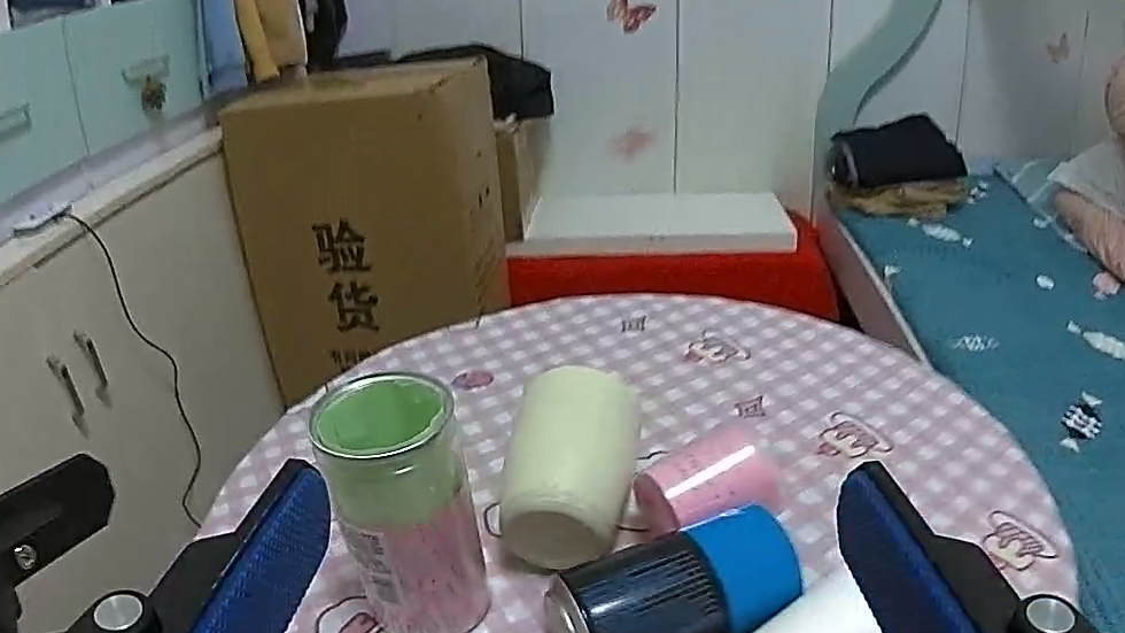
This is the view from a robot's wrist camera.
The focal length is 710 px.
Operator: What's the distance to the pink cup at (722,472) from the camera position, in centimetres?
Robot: 37 cm
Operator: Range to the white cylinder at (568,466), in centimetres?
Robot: 36 cm
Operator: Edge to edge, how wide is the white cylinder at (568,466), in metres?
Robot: 0.07 m
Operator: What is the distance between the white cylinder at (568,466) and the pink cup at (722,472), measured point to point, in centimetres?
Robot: 8 cm
